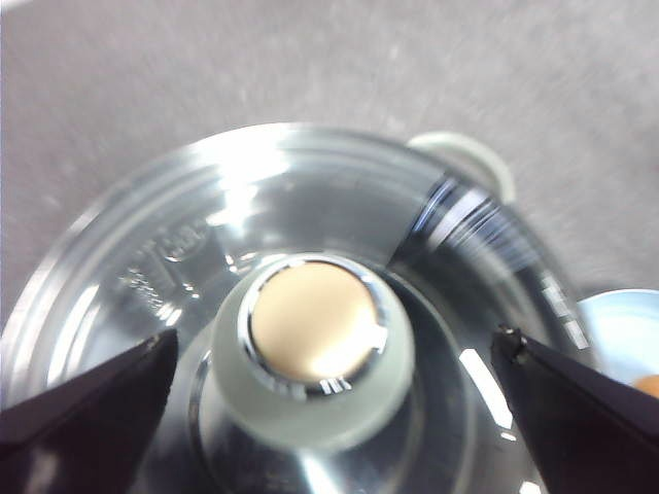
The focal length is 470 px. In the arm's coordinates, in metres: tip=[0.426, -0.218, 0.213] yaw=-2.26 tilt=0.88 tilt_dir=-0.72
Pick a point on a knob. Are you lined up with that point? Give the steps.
Knob: pixel (312, 355)
Spot straight below the gripper: (335, 355)
Error right in the picture ≈ -0.007 m
Error up in the picture ≈ -0.001 m
Picture right, in the arm's axes = (cos(yaw), sin(yaw)) = (cos(-2.26), sin(-2.26)) = (-0.636, -0.772)
Picture up, in the arm's axes = (-sin(yaw), cos(yaw)) = (0.772, -0.636)
Move = error right · picture right + error up · picture up = -0.007 · (-0.636, -0.772) + (-0.001) · (0.772, -0.636) = (0.004, 0.006) m
Target = tip + move = (0.426, -0.218) + (0.004, 0.006) = (0.430, -0.212) m
Length of the move = √(0.004² + 0.006²) = 0.007 m
Lined up (within 0.02 m)? 0.007 < 0.02, so yes
